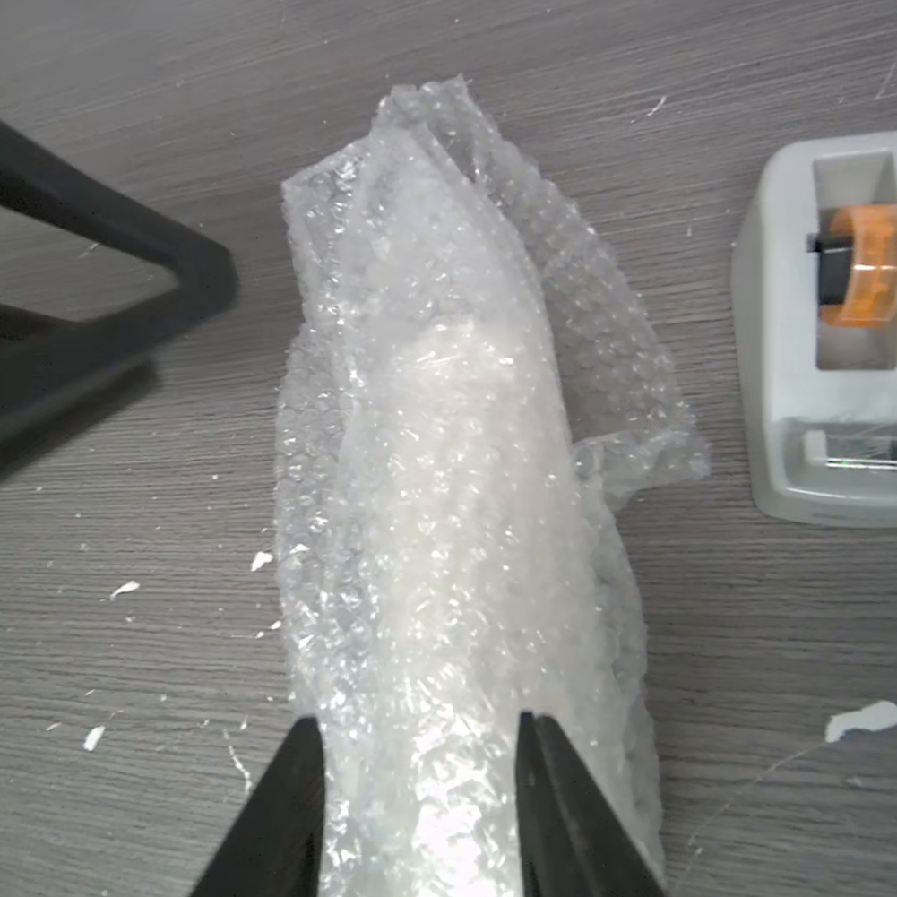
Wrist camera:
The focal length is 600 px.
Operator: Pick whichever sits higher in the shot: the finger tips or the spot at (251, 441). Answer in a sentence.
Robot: In the shot, the spot at (251, 441) appears higher than the finger tips.
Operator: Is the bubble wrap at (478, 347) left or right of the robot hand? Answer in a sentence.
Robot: With the gripper as reference, the bubble wrap sits to the right.
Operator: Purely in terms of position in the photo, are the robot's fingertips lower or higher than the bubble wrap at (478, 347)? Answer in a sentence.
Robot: The robot's fingertips are lower in the photo.
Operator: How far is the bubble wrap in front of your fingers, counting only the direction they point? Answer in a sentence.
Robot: The axial distance from the jaws to the bubble wrap is 10.4 centimetres.
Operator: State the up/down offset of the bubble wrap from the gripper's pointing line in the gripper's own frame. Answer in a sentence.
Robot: Seen from the wrist camera, the bubble wrap sits off the gripper axis vertically, at 2.1 centimetres up.
